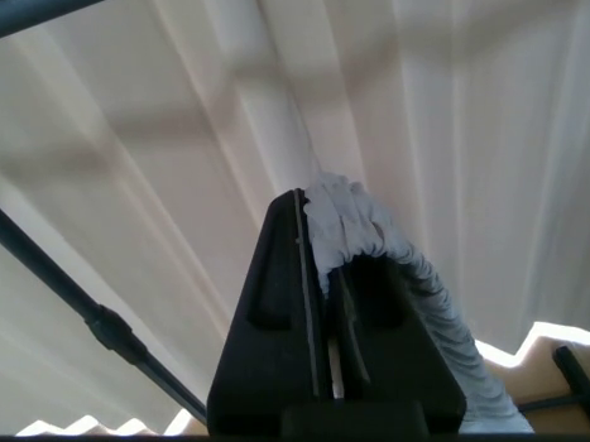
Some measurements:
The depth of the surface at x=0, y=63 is 40.4 cm.
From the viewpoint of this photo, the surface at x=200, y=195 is 55.4 cm away.
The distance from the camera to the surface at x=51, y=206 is 54.2 cm.
